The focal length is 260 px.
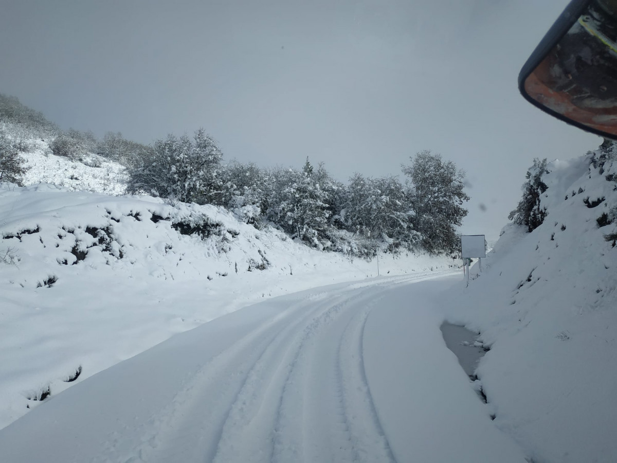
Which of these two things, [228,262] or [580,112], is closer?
[580,112]

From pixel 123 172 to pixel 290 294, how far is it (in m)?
21.0

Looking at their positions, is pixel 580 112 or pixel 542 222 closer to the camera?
pixel 580 112

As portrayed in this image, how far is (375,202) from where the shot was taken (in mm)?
25219

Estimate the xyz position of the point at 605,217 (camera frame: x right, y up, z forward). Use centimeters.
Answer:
(548, 25, 479)

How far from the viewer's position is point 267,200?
2236cm

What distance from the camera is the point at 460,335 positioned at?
6367 millimetres

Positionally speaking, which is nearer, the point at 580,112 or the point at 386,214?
the point at 580,112

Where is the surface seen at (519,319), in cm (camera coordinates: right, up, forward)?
(419, -174, 515)

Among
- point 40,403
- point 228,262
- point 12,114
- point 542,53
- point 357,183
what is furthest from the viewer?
point 12,114

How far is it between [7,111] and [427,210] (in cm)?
5192

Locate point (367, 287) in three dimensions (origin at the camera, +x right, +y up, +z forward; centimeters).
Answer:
(305, -289, 1330)

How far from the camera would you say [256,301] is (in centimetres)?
1017

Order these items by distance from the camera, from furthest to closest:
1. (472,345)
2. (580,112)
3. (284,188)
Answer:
(284,188) → (472,345) → (580,112)

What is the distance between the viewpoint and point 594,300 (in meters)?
3.76

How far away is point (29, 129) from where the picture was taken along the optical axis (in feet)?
93.8

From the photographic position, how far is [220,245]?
12.4m

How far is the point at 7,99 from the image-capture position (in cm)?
3538

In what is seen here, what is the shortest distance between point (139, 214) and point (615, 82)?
1179 cm

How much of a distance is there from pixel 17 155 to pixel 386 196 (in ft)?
84.7

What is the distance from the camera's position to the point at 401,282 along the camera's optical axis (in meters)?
15.7

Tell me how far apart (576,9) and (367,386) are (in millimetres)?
4443

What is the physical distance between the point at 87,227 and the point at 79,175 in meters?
17.1
